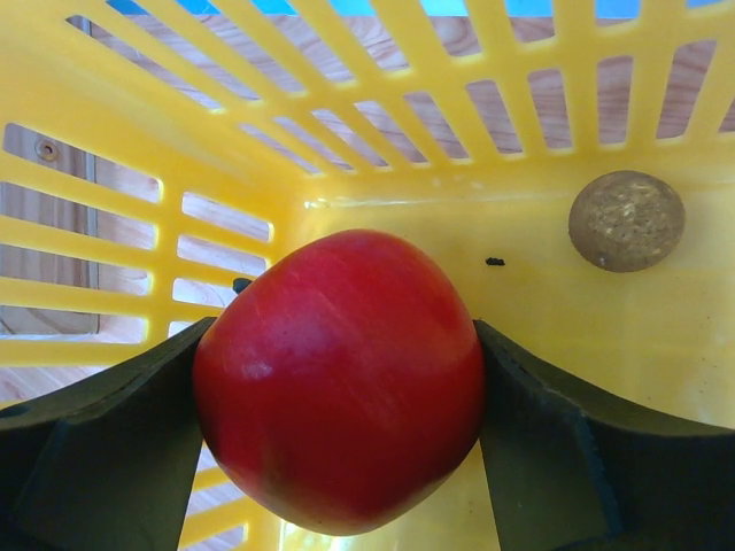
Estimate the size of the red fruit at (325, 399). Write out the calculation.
Physical span: about 7.0 cm
Endpoints: (225, 473), (461, 300)
Apparent span = sqrt((461 - 225)^2 + (473 - 300)^2) = 293 px
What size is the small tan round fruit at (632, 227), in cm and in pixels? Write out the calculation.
Physical span: about 2.8 cm
Endpoints: (588, 183), (663, 258)
Apparent span = sqrt((663 - 588)^2 + (258 - 183)^2) = 106 px
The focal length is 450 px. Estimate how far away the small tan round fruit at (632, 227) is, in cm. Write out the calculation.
Distance from the camera = focal length * physical span / apparent span = 450 * 2.8 / 106 = 11.9 cm
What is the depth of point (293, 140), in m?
0.148
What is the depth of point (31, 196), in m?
0.254
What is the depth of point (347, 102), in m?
0.120
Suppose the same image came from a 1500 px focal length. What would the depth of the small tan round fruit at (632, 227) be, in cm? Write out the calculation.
Distance from the camera = focal length * physical span / apparent span = 1500 * 2.8 / 106 = 39.6 cm
